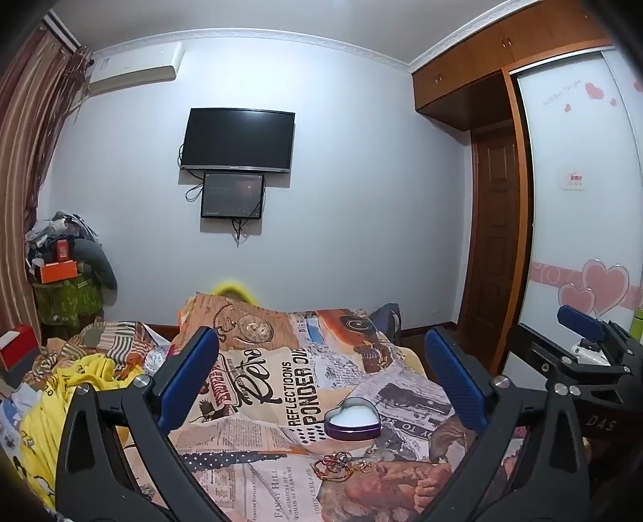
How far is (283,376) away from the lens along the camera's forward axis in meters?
0.53

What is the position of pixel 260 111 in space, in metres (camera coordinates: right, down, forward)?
(-0.409, -0.983, 1.396)

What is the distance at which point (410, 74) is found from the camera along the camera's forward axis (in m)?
1.74

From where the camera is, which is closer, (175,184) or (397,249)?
(175,184)

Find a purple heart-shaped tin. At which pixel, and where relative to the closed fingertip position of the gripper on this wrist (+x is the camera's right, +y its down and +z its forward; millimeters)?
[353, 419], offset (56, 254, 246)

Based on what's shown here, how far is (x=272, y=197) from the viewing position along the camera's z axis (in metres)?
1.58

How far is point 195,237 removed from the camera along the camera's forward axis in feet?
4.81

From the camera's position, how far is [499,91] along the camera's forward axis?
1.08m

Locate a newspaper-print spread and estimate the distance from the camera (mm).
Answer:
(281, 382), 513 mm

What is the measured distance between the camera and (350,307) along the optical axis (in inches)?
73.48

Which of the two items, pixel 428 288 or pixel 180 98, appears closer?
pixel 180 98

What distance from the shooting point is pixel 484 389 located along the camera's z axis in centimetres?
6.3

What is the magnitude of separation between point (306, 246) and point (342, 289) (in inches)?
16.83

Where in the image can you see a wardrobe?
(583,181)

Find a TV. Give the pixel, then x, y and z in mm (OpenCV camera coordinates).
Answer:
[238, 141], at (-535, -756, 1389)

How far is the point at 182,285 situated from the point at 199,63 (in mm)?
1667

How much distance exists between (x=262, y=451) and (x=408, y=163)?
6.769 feet

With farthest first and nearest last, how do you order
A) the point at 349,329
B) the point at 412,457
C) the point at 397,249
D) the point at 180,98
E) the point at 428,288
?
the point at 428,288, the point at 397,249, the point at 180,98, the point at 349,329, the point at 412,457

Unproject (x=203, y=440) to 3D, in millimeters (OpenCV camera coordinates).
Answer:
(-183, 280, 271)

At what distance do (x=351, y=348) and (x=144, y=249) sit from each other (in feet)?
4.79

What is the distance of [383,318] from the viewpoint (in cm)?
169.9
